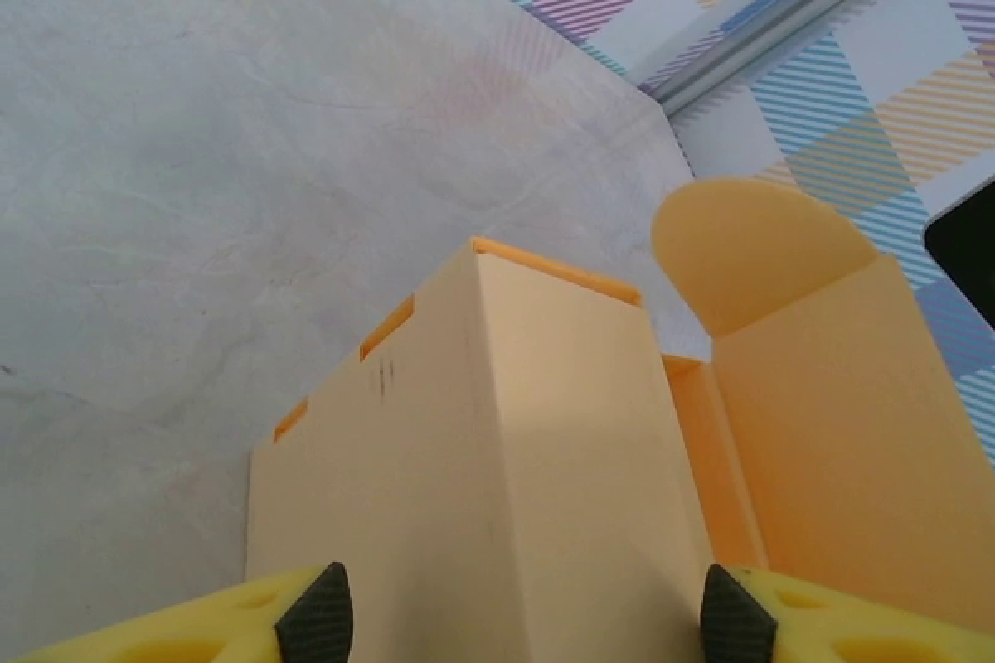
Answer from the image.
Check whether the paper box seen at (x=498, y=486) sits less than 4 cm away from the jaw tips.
yes
